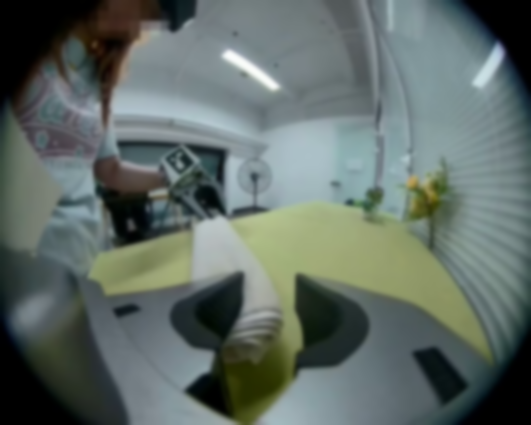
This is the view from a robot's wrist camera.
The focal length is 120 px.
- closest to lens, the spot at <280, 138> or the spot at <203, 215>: spot at <203, 215>
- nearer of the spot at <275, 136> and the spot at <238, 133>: spot at <238, 133>
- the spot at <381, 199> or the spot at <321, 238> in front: spot at <321, 238>
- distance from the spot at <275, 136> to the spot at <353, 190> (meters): 2.5
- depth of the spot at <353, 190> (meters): 2.2
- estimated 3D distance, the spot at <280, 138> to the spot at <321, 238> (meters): 3.5
